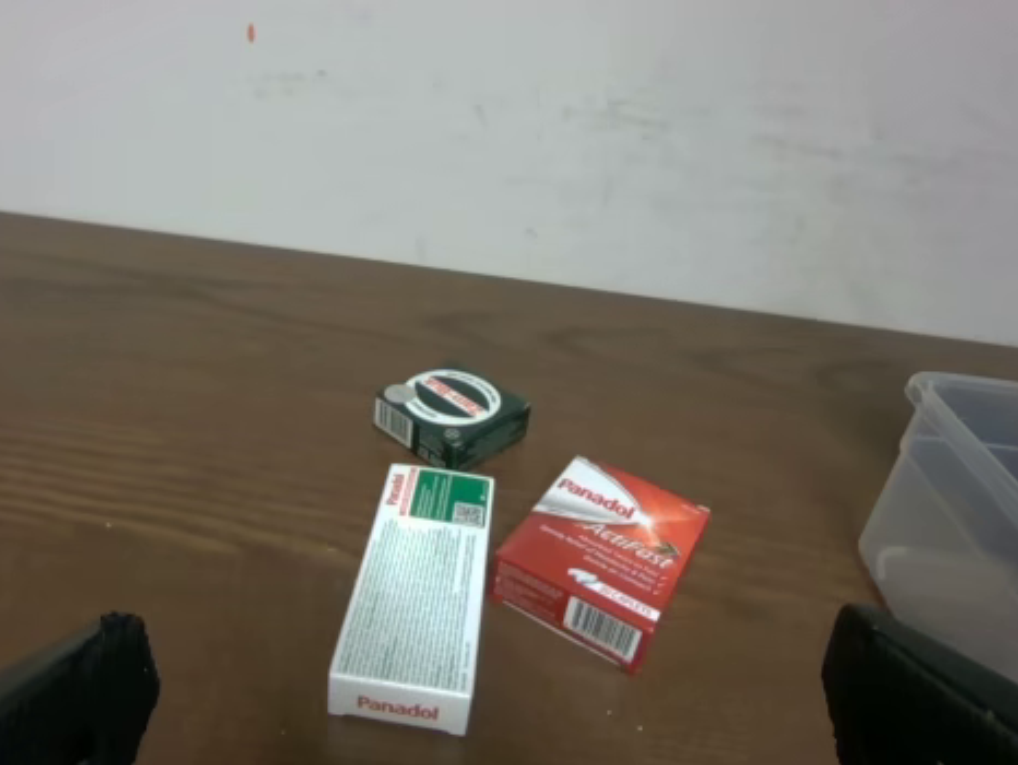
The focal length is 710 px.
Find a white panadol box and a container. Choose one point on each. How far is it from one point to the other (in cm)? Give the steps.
White panadol box: pixel (407, 645), depth ≈ 25.7 cm
Container: pixel (995, 578), depth ≈ 26.4 cm
Difference across the image ≈ 22.1 cm
Depth difference = 26.4 − 25.7 = 0.7 cm
Total distance = √(difference across the image² + depth difference²) = √(22.1² + 0.7²) = 22.1 cm
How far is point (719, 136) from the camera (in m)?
0.537
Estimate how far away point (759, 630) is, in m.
0.314
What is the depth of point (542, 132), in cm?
54.2
